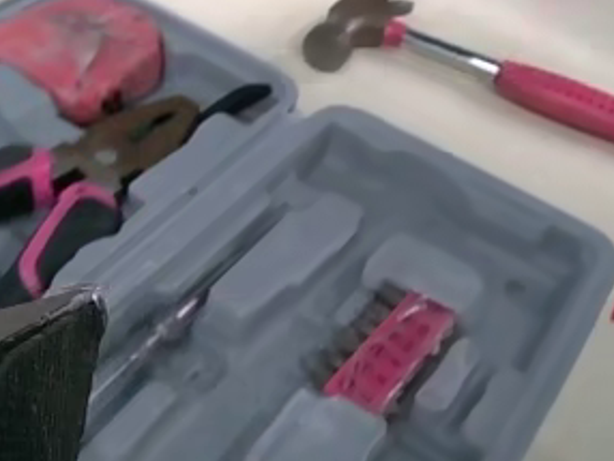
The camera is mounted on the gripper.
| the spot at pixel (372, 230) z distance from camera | 28 centimeters |
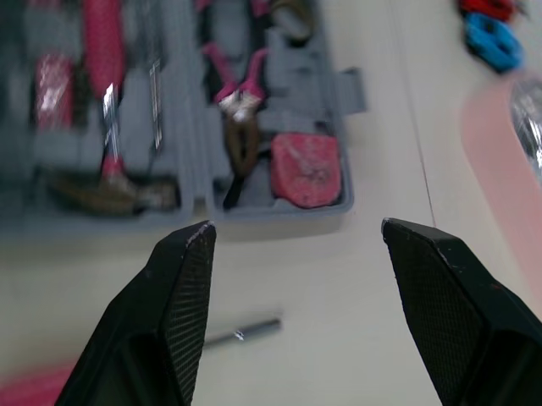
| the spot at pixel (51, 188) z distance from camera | 19 centimeters |
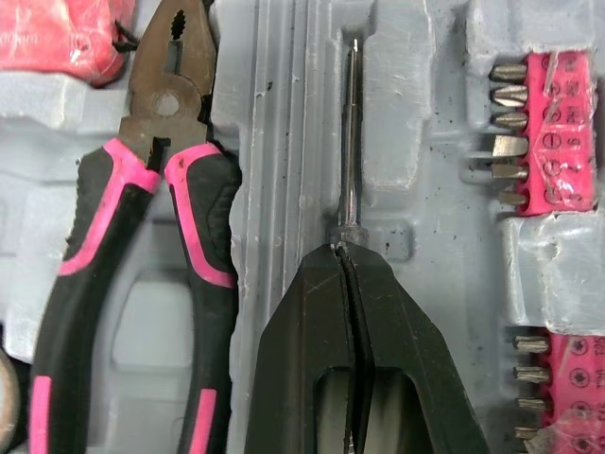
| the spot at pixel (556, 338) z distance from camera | 10 centimeters |
